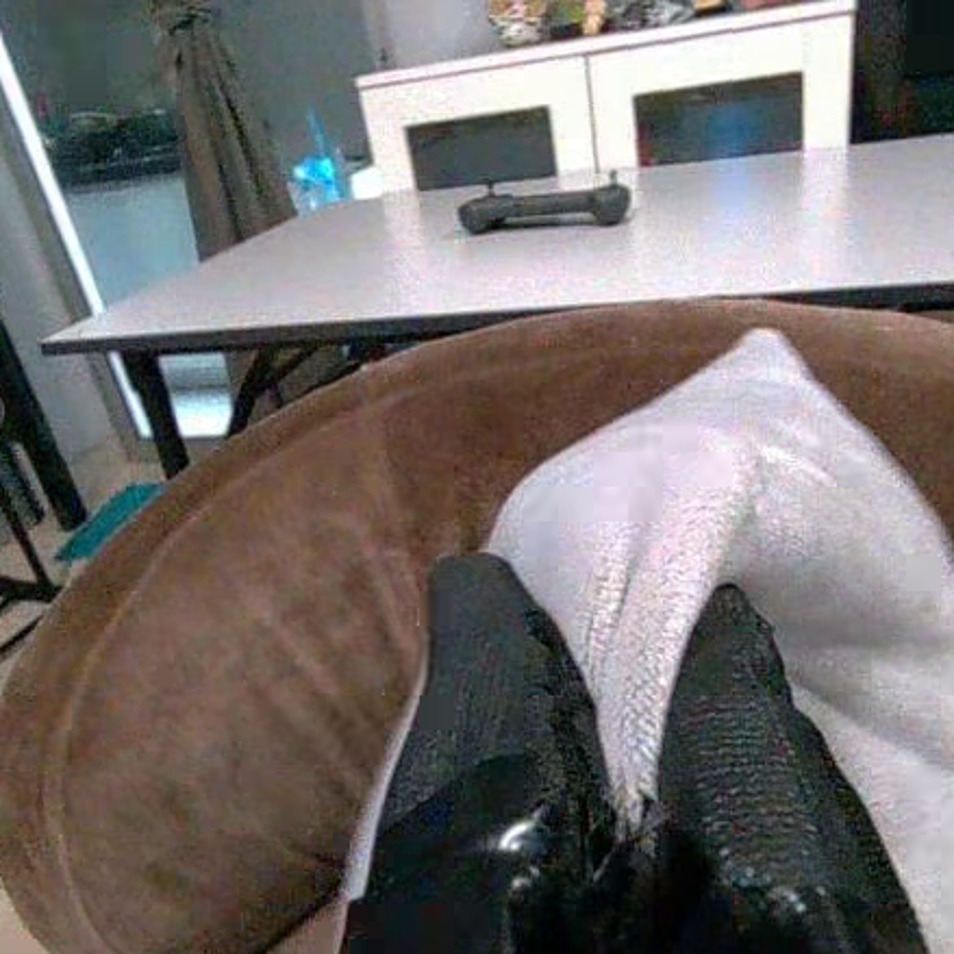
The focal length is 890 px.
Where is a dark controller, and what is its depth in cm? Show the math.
Pixel: (542, 207)
Edges: (457, 212), (630, 201)
Apparent size = √((630 − 457)² + (212 − 201)²) = 173 px
Physical size ≈ 20.4 cm
Distance = focal length × physical size / apparent size = 890 × 20.4 / 173 = 104.9 cm
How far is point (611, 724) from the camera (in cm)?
6.3
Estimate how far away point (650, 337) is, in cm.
65.3
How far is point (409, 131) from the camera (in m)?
1.398
